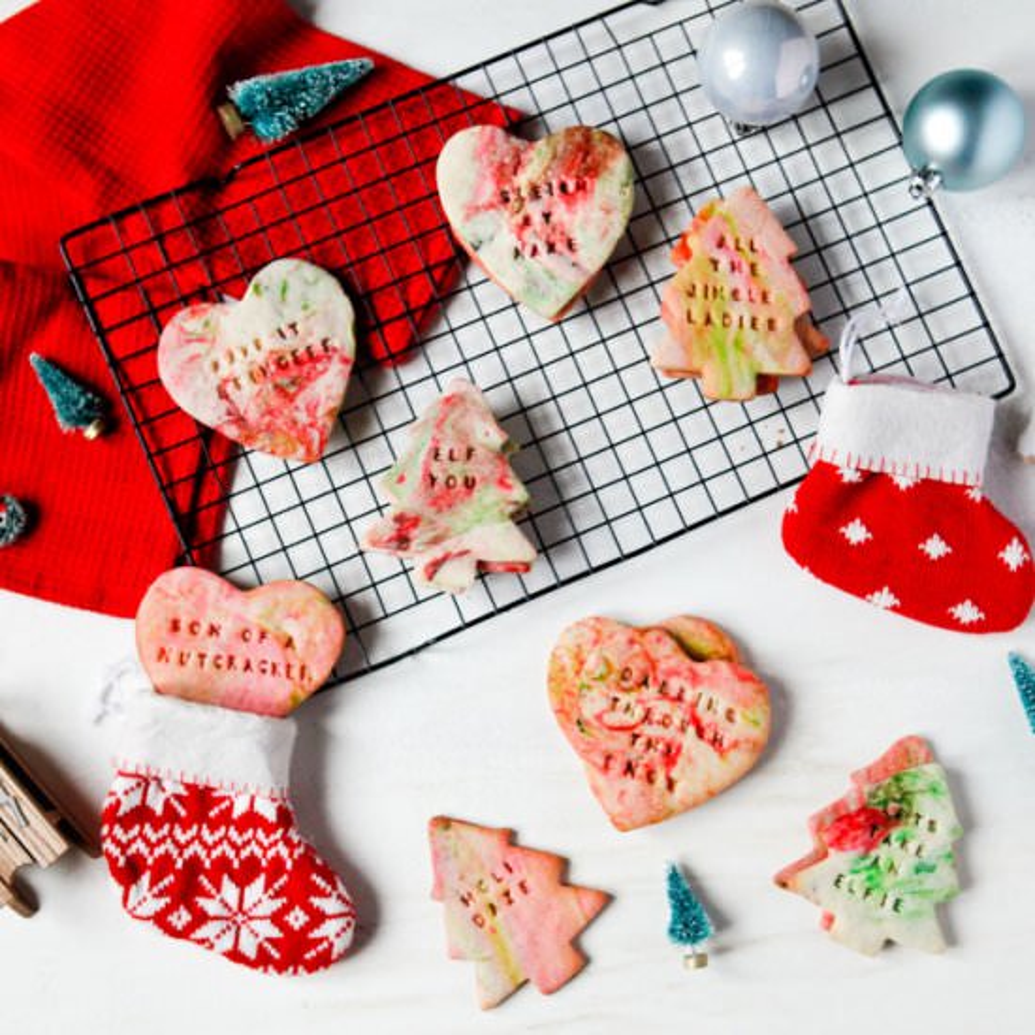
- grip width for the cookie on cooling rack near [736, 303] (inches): 2.7
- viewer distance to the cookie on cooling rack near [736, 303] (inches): 36.1
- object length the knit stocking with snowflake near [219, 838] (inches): 6.0
